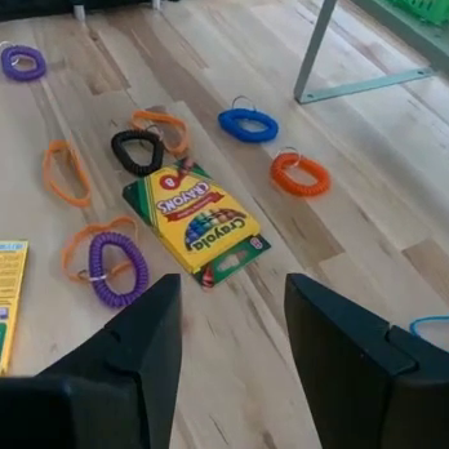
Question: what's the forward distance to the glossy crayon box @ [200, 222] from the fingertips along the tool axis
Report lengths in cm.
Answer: 21.8 cm.

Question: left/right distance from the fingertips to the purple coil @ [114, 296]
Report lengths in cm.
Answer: Left 7.3 cm.

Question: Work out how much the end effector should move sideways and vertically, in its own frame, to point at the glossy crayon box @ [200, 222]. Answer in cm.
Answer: Left 1.2 cm, then down 6.9 cm.

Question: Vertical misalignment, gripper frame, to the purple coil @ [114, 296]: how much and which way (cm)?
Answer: Down 10.1 cm.

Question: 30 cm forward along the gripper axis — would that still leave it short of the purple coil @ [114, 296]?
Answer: No.

